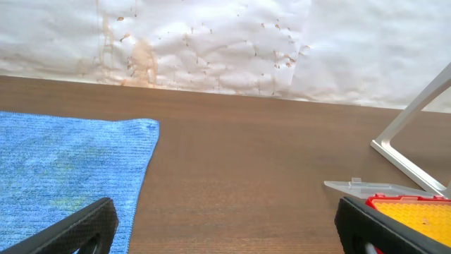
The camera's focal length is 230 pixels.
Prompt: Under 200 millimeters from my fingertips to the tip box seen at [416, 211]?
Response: no

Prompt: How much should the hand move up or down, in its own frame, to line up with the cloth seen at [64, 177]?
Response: 121 millimeters down

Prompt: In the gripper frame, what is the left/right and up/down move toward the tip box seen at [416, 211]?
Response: 213 millimeters right; 124 millimeters down

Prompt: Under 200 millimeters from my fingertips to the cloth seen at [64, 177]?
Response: no

